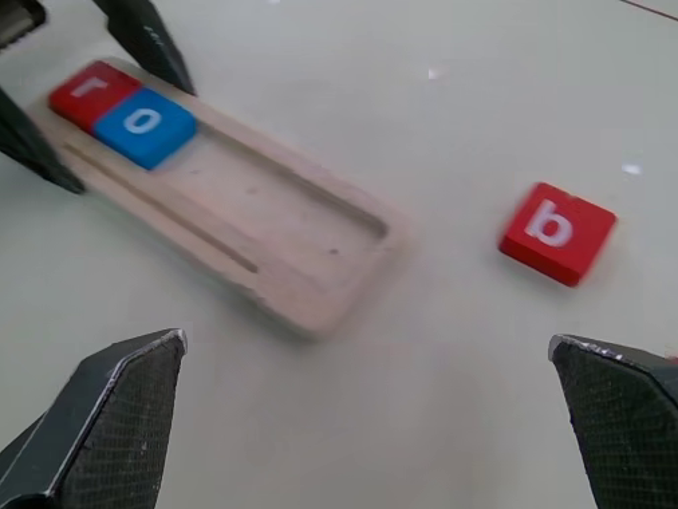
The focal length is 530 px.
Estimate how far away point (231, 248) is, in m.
0.193
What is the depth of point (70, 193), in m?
0.213
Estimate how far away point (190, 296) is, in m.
0.187
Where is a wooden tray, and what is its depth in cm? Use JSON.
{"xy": [290, 233], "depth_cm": 19.7}
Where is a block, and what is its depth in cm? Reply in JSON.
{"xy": [558, 233], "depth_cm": 18.3}
